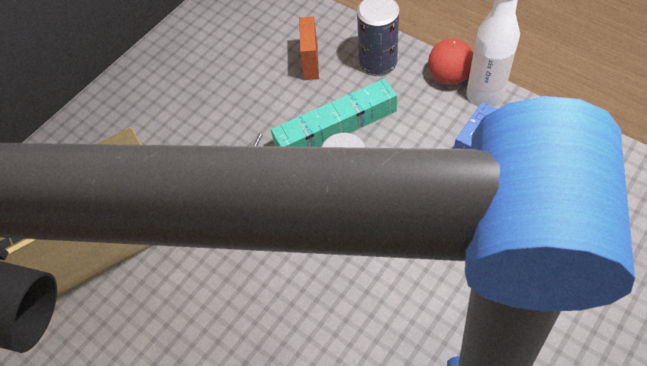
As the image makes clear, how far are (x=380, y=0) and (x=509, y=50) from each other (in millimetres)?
219

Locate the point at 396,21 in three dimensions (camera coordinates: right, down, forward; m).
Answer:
(0.114, -0.252, 0.970)

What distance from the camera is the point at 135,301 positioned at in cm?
87.6

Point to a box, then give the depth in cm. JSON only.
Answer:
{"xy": [309, 48], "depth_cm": 100.5}

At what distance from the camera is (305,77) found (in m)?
1.058

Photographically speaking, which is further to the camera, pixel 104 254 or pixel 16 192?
pixel 104 254

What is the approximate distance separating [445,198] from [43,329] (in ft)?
1.726

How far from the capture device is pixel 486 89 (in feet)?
3.173

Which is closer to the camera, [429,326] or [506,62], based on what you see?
[429,326]

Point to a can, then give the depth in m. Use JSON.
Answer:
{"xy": [378, 35], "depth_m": 0.974}

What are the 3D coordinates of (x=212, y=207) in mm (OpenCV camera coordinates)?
(-55, 12, 309)

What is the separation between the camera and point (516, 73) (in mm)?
1868

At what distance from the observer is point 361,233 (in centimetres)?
29.7

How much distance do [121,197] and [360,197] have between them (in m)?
0.124

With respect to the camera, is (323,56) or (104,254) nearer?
(104,254)

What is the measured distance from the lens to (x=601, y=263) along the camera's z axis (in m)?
0.257

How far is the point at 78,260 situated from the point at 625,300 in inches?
28.56

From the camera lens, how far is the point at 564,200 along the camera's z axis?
0.862ft

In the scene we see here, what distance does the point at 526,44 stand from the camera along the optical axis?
192.4cm
